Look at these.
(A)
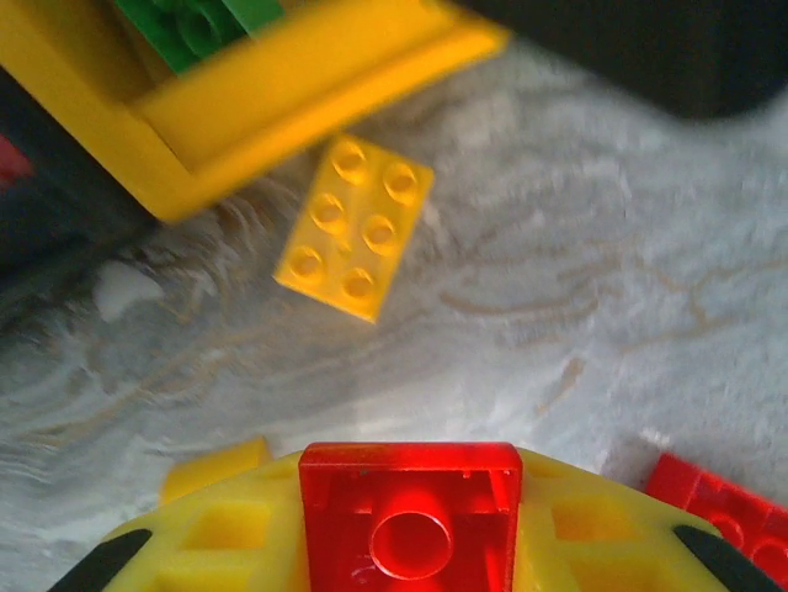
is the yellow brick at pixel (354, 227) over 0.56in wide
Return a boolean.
true
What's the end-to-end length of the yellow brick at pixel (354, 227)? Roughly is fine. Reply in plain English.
The length of the yellow brick at pixel (354, 227) is about 2in.
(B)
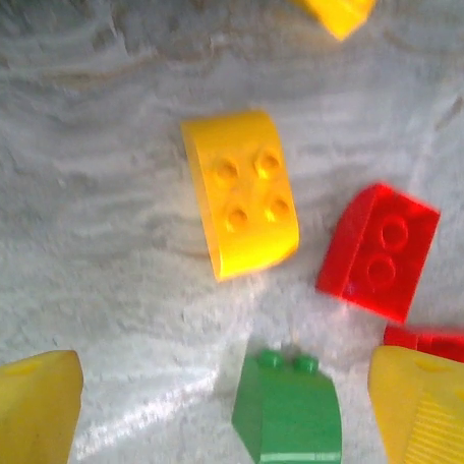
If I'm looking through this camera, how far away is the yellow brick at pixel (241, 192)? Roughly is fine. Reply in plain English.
The scene depth at the yellow brick at pixel (241, 192) is 6in.
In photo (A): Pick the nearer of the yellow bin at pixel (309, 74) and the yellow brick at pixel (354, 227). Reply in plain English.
The nearer to the camera, of the yellow bin at pixel (309, 74) and the yellow brick at pixel (354, 227), is the yellow bin.
